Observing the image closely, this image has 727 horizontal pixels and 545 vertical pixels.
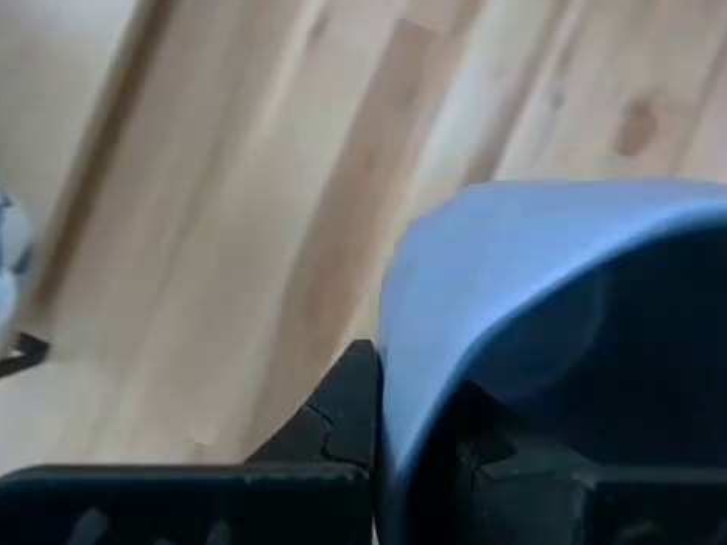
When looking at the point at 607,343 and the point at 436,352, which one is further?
the point at 607,343

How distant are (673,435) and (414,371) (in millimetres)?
82

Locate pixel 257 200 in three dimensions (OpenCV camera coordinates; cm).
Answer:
(-6.2, -4.2, 29.4)

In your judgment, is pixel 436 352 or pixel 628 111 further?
pixel 628 111

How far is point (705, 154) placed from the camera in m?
0.296

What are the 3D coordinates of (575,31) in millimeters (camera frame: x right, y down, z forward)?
(122, -139, 295)

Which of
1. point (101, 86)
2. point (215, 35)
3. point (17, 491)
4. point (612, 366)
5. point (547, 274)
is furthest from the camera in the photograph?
point (215, 35)

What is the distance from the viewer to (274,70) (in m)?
0.294

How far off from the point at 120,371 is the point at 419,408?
0.277 m

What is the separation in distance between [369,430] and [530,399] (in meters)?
0.095

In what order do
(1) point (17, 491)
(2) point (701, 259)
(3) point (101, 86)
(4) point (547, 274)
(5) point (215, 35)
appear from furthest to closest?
(5) point (215, 35) → (3) point (101, 86) → (2) point (701, 259) → (4) point (547, 274) → (1) point (17, 491)

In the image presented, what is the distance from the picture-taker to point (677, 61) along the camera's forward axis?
0.296 m

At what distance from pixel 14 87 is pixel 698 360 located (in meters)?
0.307

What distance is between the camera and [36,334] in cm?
29.4

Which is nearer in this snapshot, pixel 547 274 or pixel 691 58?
pixel 547 274

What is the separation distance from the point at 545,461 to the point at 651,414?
0.084 meters

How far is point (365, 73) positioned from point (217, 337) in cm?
17.7

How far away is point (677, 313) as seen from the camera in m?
0.124

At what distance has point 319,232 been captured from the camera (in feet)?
0.968

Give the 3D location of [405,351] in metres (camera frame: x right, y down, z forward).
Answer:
(0.007, 0.013, 0.085)

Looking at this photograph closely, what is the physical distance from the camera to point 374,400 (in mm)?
77

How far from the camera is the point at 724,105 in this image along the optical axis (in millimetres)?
296

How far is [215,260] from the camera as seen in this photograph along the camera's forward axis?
0.295 metres
